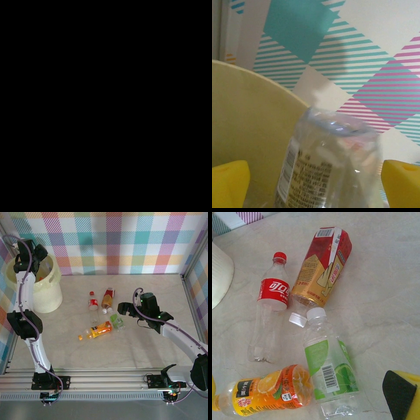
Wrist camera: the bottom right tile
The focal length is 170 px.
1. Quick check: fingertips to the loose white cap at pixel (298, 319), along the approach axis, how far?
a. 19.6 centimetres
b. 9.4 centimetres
a.
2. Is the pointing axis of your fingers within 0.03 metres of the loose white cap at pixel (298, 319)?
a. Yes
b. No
b.
